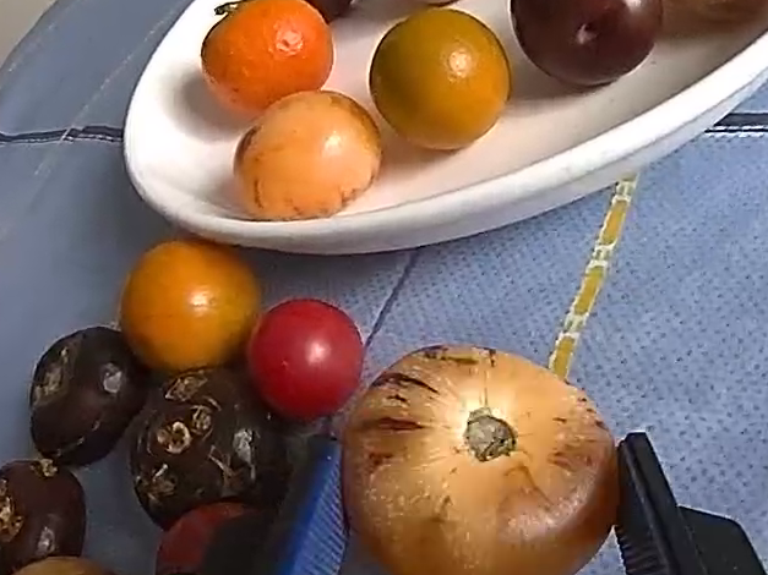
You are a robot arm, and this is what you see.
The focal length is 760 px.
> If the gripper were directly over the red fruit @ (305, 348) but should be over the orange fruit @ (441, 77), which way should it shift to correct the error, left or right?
Right.
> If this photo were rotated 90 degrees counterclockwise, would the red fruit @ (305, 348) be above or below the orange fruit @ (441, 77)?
Below.
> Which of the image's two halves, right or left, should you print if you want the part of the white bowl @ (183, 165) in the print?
Left.
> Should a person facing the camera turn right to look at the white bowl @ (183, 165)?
Yes.
